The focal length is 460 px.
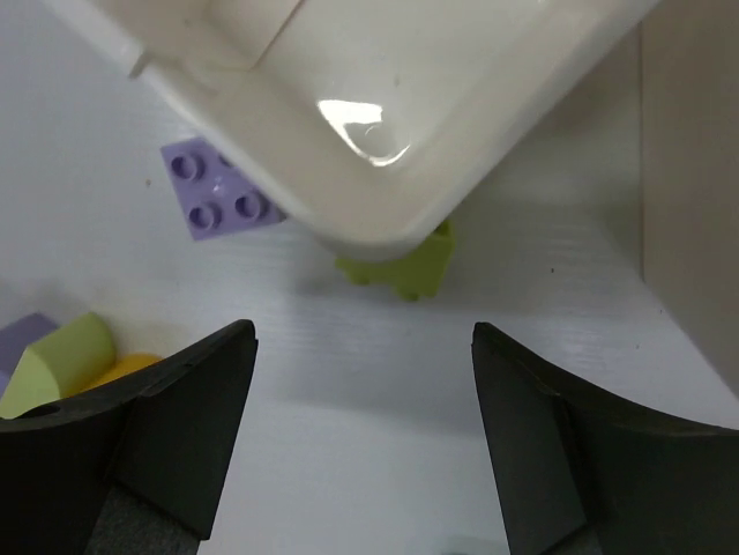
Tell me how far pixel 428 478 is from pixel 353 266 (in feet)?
0.371

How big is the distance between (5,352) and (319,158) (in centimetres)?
13.9

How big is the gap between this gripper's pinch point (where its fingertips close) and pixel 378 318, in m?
0.024

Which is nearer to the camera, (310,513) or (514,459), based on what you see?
(514,459)

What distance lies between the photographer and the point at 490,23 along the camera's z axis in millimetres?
135

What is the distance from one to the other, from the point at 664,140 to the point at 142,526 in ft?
0.506

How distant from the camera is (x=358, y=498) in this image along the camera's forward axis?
202 millimetres

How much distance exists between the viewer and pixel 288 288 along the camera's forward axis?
0.563 ft

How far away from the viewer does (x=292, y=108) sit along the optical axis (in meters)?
0.149

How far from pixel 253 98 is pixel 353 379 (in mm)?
110

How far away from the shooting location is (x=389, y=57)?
0.141m

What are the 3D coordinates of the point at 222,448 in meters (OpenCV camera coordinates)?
(-0.042, 0.047, 0.121)

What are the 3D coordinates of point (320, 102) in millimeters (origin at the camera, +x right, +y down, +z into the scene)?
(-19, -56, 148)

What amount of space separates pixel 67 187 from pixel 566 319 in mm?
191

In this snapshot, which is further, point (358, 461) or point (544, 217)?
point (358, 461)

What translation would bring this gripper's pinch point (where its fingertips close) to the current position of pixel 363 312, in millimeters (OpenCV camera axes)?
(0, -5, 23)

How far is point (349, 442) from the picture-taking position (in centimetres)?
19.2

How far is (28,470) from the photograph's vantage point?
0.055 m

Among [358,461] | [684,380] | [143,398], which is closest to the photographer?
[143,398]

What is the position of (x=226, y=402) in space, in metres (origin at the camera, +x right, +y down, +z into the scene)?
(-0.042, 0.035, 0.123)

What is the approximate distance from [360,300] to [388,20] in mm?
94

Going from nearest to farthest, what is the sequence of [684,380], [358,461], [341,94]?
[341,94], [684,380], [358,461]

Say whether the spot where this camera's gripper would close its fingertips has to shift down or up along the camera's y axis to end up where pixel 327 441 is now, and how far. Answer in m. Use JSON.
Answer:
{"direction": "down", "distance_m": 0.052}

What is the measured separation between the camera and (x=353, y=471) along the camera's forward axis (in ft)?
0.648

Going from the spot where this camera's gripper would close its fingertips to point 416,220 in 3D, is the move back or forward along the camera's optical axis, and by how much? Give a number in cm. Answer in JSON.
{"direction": "back", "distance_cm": 5.0}

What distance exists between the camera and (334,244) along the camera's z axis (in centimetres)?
10.3

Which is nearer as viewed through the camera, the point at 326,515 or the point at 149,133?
the point at 149,133
